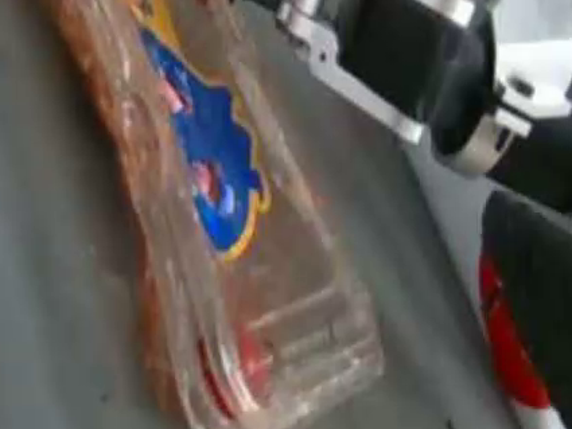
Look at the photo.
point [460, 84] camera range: 227 mm
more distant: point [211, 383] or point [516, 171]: Point [516, 171]
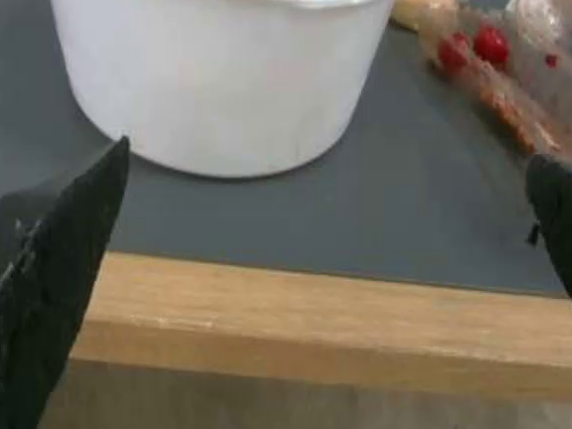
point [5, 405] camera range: 76 mm
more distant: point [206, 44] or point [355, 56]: Point [355, 56]
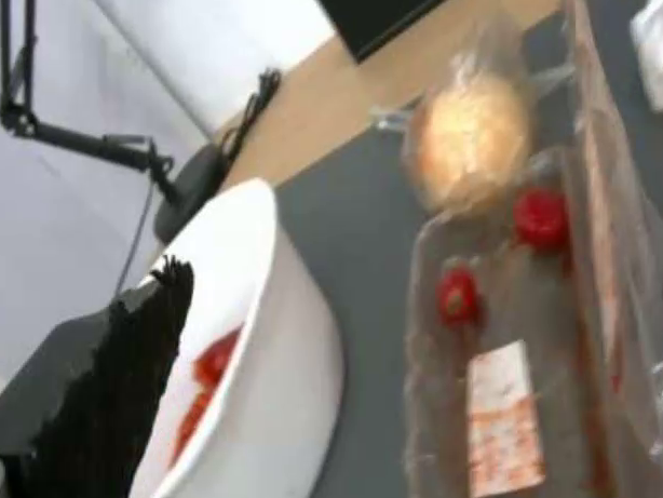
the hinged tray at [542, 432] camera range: 235 mm
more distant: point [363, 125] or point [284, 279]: Point [363, 125]
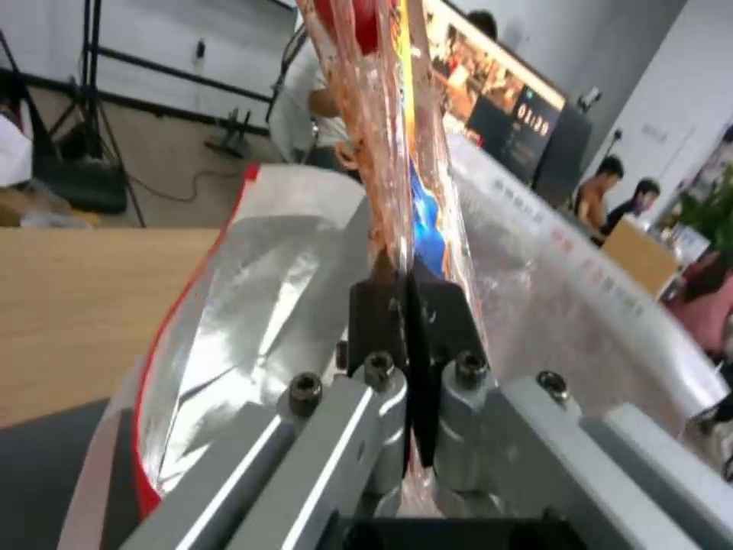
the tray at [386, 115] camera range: 133 mm
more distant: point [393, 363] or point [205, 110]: Point [205, 110]
